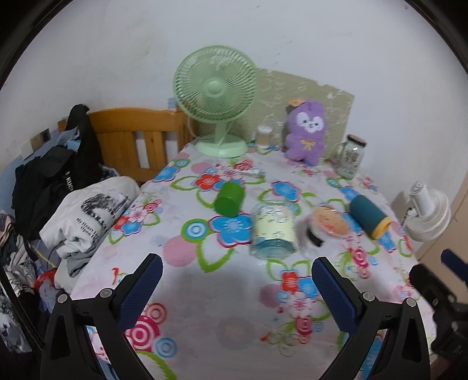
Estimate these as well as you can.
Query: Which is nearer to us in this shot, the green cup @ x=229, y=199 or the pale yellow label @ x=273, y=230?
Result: the pale yellow label
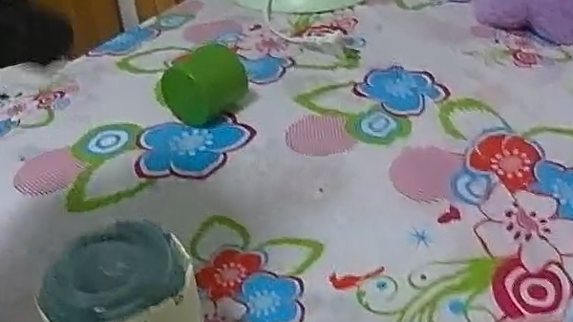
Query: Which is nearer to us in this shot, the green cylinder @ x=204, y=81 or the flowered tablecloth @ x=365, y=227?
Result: the flowered tablecloth
